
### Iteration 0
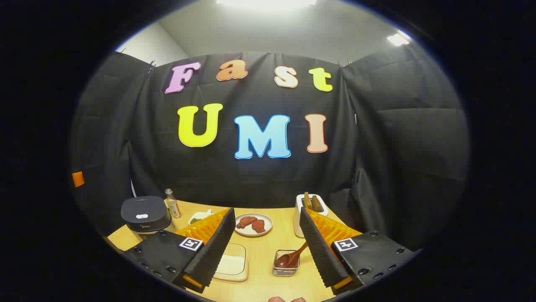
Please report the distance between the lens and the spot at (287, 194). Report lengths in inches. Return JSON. {"answer_in": 34.3}
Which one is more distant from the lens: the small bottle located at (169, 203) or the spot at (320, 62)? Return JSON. {"answer": "spot at (320, 62)"}
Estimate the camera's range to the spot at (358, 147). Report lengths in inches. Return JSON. {"answer_in": 34.0}
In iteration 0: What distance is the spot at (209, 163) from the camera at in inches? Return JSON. {"answer_in": 31.0}

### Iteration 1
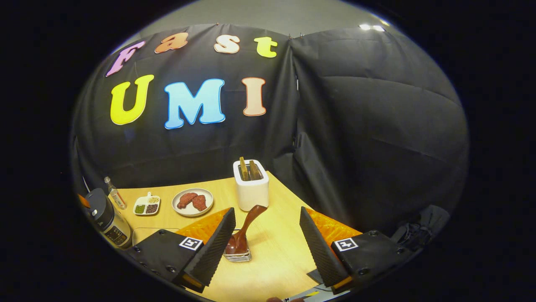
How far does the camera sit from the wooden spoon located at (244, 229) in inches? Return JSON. {"answer_in": 11.1}
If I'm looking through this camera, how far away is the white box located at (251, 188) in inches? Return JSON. {"answer_in": 17.8}
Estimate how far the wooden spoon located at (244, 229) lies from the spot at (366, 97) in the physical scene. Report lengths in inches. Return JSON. {"answer_in": 32.6}

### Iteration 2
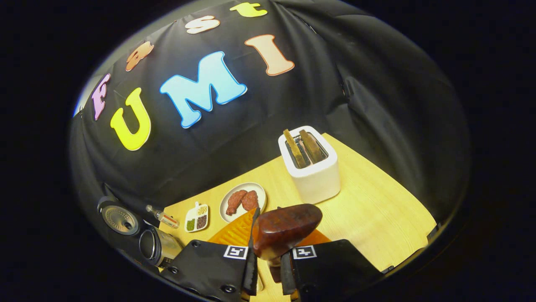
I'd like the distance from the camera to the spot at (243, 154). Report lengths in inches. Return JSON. {"answer_in": 26.0}

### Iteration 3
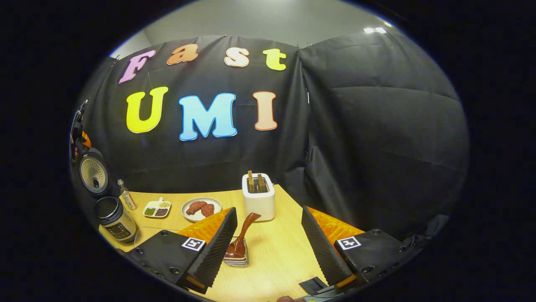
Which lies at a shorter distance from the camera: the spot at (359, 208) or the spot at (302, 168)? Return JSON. {"answer": "spot at (359, 208)"}
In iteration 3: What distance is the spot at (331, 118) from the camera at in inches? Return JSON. {"answer_in": 31.1}
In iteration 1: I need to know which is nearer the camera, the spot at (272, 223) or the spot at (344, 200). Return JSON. {"answer": "spot at (272, 223)"}

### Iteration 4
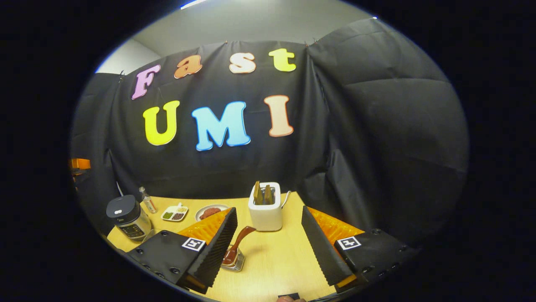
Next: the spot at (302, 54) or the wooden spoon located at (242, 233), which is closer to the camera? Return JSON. {"answer": "wooden spoon located at (242, 233)"}
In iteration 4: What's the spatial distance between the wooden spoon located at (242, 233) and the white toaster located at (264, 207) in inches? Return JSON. {"answer_in": 5.7}
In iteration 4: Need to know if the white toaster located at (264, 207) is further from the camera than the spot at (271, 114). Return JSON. {"answer": false}
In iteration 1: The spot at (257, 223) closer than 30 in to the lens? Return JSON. {"answer": true}
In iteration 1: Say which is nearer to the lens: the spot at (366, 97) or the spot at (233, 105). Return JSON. {"answer": "spot at (366, 97)"}
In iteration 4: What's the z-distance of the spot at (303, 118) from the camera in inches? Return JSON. {"answer_in": 33.4}
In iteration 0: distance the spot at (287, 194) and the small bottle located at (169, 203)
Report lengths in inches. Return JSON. {"answer_in": 29.1}
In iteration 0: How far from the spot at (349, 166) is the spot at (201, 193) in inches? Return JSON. {"answer_in": 43.0}
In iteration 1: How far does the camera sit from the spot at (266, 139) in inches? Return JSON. {"answer_in": 36.6}
